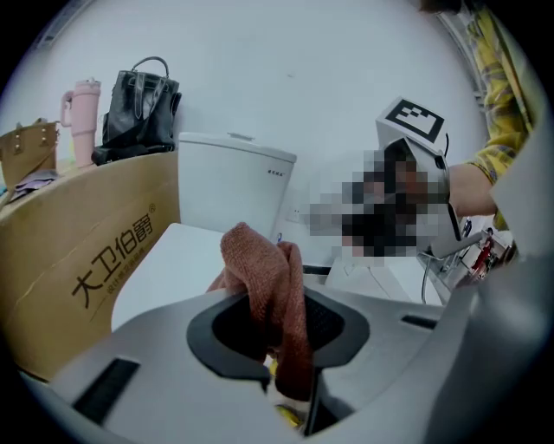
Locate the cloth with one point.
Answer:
(260, 270)

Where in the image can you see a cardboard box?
[79, 261]

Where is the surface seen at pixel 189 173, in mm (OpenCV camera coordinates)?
(-265, -140, 338)

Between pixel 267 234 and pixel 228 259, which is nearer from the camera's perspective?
pixel 228 259

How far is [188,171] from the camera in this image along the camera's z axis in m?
0.334

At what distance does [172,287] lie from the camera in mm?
228

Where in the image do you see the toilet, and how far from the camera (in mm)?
[227,186], 369 mm

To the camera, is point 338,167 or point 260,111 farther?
point 338,167

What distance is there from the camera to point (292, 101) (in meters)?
0.421

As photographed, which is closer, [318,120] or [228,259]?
[228,259]

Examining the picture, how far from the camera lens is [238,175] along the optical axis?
35.7 centimetres

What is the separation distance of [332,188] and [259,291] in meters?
0.659

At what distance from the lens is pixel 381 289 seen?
1.344ft

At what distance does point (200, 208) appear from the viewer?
39.5 cm

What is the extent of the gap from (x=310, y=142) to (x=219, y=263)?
573 millimetres

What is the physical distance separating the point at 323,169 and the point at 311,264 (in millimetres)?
630

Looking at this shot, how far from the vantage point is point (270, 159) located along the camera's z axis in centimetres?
34.3

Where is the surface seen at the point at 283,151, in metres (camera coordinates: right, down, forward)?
(0.018, -0.191, 0.337)

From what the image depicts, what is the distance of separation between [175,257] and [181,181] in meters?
0.229

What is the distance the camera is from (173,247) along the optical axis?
1.000ft
